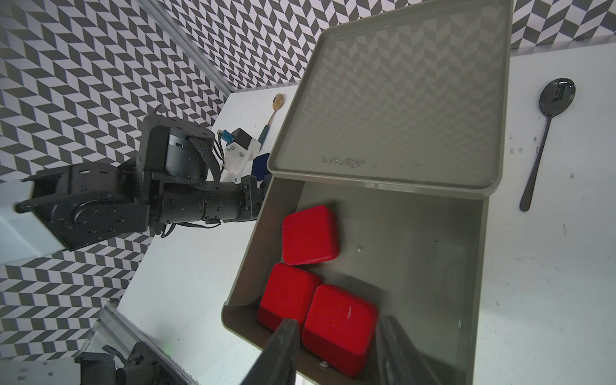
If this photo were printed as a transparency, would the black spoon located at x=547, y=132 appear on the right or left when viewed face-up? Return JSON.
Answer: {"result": "right"}
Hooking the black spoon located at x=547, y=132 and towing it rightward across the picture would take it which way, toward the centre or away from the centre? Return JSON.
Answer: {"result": "away from the centre"}
